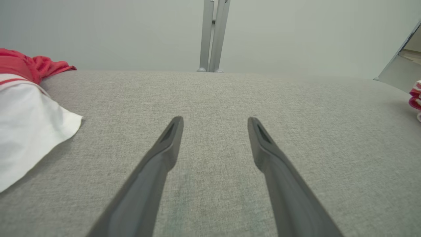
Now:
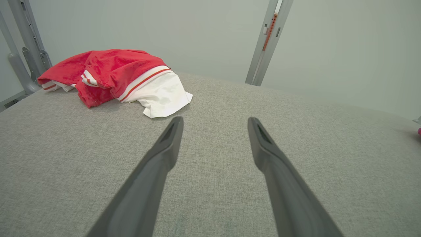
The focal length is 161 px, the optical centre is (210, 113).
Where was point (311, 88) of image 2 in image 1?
[275, 61]
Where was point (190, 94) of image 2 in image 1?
[80, 116]
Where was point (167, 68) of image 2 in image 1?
[13, 78]
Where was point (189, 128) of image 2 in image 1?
[57, 206]
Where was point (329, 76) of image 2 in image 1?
[292, 45]
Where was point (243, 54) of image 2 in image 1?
[190, 31]
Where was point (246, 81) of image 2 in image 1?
[200, 65]
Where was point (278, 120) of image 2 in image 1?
[241, 132]
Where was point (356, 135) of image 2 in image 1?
[349, 126]
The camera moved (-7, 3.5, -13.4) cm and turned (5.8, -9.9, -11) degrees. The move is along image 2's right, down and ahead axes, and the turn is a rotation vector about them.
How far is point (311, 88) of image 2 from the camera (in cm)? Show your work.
Same point in image 1: (275, 61)
Lens distortion: small
With the camera's turn undone = (275, 61) rotated by (-5.8, 9.9, 11) degrees = (316, 91)
Parallax in x = 316 - 311 = 5 px, too small to triangulate
Estimated depth ≈ 76.4 cm
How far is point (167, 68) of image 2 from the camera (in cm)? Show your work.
Same point in image 1: (13, 78)
Lens distortion: too large to triangulate
Estimated depth ≈ 30.7 cm
